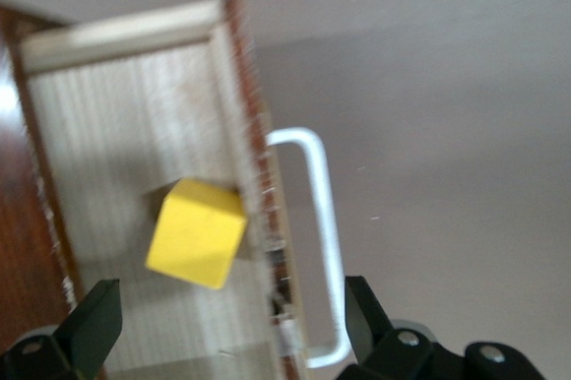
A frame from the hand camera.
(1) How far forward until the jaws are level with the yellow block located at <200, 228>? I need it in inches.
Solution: Close to 2.5 in.
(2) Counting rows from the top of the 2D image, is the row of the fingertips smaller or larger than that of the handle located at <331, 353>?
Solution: The row number is smaller for the fingertips.
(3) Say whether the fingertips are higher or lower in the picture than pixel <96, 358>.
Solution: In the picture, the fingertips appear higher than pixel <96, 358>.
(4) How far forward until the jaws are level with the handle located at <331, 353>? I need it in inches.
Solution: Close to 3.5 in.
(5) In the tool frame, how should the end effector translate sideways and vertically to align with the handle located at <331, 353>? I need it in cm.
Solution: Move the gripper 6.2 cm to the right and 9.5 cm down.
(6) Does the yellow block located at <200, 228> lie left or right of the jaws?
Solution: It's left for the yellow block located at <200, 228>.
